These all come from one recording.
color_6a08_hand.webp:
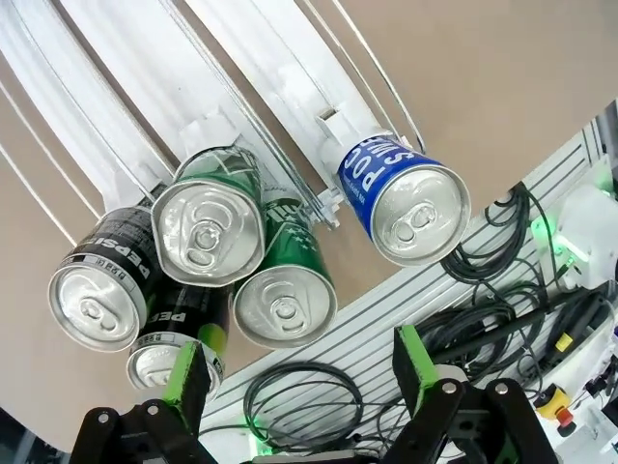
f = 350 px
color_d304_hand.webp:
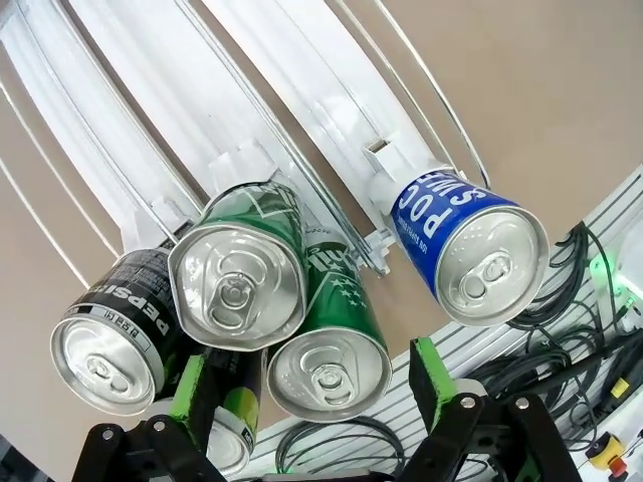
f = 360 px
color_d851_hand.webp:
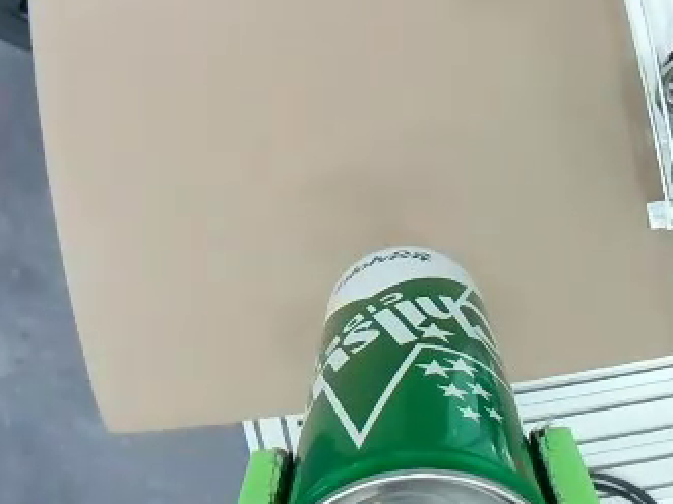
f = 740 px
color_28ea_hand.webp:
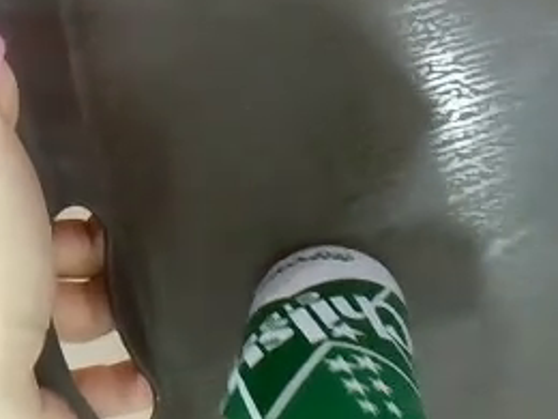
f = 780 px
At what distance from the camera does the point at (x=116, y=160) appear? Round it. 0.25 meters
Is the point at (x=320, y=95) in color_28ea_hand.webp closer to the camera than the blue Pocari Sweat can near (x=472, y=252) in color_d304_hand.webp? no
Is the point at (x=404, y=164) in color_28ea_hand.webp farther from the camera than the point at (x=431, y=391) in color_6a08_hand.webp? yes
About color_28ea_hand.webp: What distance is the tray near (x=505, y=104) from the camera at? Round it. 0.24 meters
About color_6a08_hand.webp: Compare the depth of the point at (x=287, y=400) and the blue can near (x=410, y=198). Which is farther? the point at (x=287, y=400)
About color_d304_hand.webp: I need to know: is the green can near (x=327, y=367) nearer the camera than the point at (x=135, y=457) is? no
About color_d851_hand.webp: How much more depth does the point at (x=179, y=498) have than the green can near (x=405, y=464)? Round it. 1.52 meters
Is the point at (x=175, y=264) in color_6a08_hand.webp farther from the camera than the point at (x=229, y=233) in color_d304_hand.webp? yes
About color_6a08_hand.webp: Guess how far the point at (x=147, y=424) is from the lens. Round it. 0.08 meters
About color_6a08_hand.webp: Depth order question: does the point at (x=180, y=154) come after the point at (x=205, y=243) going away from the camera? yes
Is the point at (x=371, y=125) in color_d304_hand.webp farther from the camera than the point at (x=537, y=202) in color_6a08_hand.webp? no
